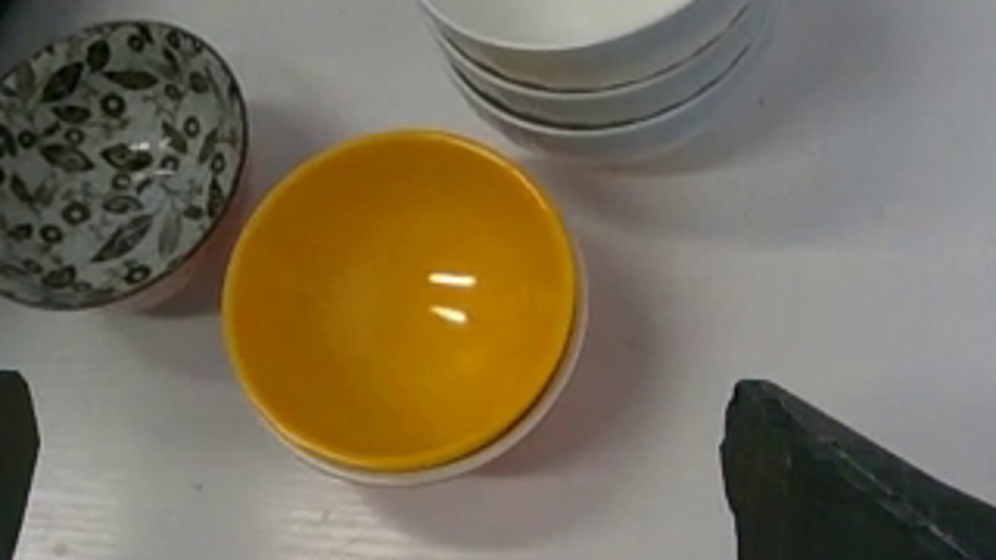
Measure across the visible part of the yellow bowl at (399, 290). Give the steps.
True size ≈ 11.0 cm
Edge pixels: (225, 301), (574, 301)
Size in the image = 574 − 225 = 349 px
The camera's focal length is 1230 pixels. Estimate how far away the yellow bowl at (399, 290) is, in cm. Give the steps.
Distance from the camera = focal length × true size / size in the image = 1230 × 11.0 / 349 = 38.8 cm
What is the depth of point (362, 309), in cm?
41.7
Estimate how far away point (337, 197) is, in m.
0.410
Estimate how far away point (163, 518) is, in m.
0.442
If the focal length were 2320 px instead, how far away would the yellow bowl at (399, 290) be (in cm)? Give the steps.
Distance from the camera = focal length × true size / size in the image = 2320 × 11.0 / 349 = 73.1 cm
